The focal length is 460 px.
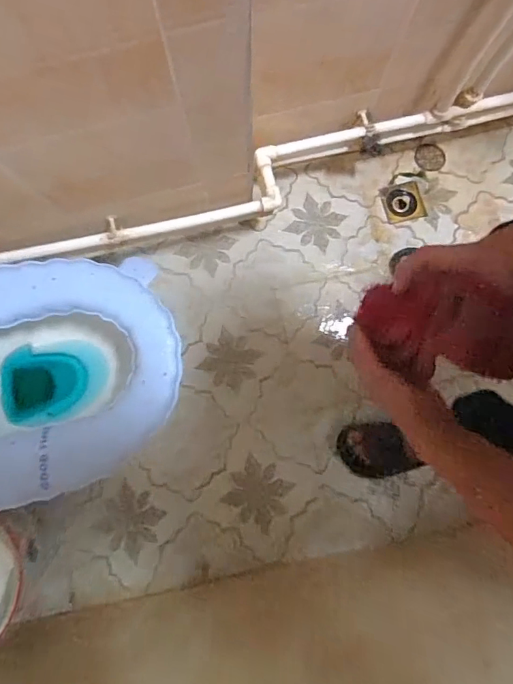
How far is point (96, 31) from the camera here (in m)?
0.429

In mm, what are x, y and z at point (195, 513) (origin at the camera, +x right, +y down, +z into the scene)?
(-147, 356, 1134)

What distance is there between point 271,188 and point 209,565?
82.2 centimetres

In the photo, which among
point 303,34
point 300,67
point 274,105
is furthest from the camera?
point 274,105

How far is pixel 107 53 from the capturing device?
46.9cm

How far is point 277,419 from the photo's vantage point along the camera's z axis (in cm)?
115.4

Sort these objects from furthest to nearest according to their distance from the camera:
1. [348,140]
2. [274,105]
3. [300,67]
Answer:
[348,140] → [274,105] → [300,67]

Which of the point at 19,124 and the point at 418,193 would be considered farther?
the point at 418,193

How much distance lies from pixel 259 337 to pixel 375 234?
40.2cm

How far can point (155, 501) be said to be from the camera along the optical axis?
3.715 feet

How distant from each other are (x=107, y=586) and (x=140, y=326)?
2.087 feet

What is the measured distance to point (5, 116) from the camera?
53.7 centimetres

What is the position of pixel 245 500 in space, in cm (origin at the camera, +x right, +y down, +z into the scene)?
(-3.4, 32.5, 112.8)

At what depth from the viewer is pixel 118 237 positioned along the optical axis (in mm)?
935

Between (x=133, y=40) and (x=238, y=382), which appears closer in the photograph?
(x=133, y=40)

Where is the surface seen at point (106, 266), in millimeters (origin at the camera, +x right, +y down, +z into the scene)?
(-267, -139, 782)

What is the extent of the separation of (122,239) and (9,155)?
0.334 meters

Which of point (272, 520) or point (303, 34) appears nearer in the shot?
point (303, 34)

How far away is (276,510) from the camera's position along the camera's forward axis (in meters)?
1.124

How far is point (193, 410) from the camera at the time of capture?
44.67 inches

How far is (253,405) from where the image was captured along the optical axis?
115.3 centimetres

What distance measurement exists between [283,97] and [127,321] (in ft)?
1.753

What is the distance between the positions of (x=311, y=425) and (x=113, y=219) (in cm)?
65.5
